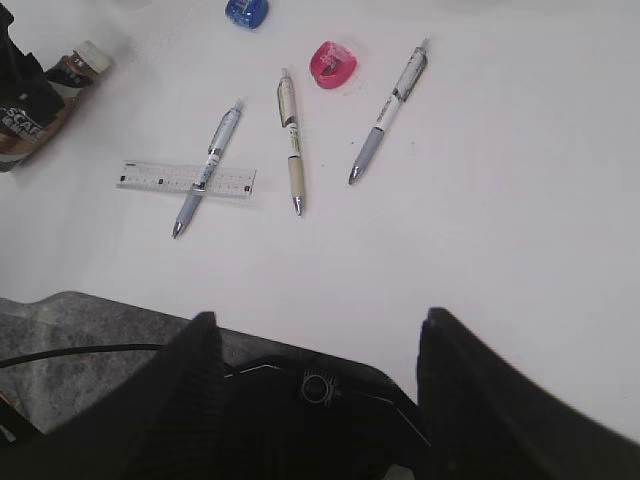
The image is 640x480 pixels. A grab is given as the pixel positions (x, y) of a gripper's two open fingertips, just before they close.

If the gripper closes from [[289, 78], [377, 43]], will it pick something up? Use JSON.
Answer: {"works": true}

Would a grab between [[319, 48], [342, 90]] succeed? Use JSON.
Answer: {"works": true}

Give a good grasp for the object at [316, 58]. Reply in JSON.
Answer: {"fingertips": [[305, 84], [364, 51]]}

